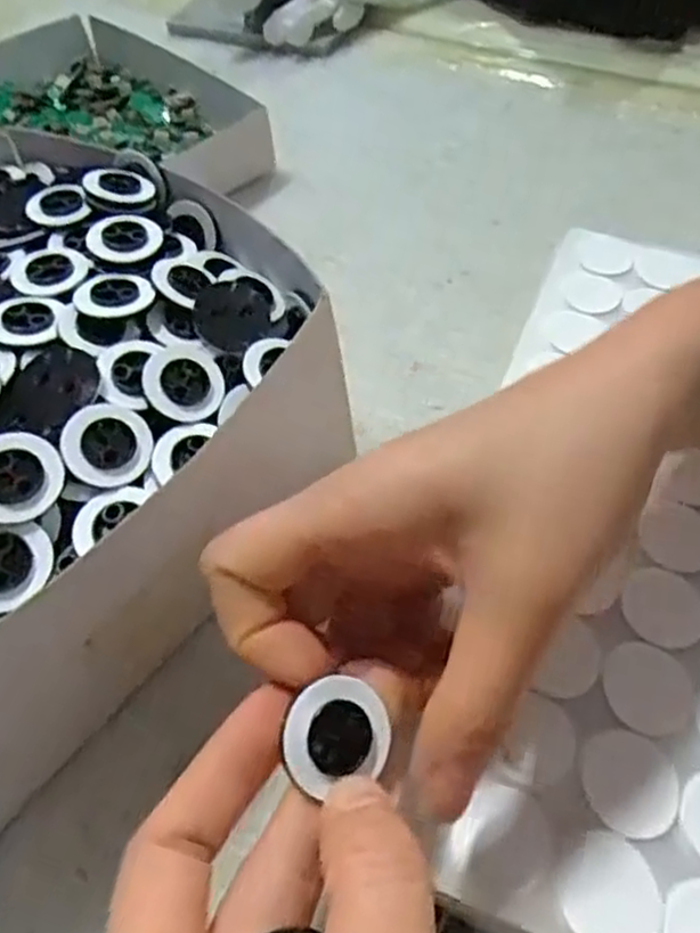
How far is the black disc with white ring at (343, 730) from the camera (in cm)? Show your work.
Endpoints: (323, 677), (322, 803)
Actual size: about 3.0 cm
Apparent size = sqrt((323 - 322)^2 + (803 - 677)^2) = 126 px
Focal length: about 790 px
Depth = focal length * actual size / apparent size = 790 * 3.0 / 126 = 18.8 cm
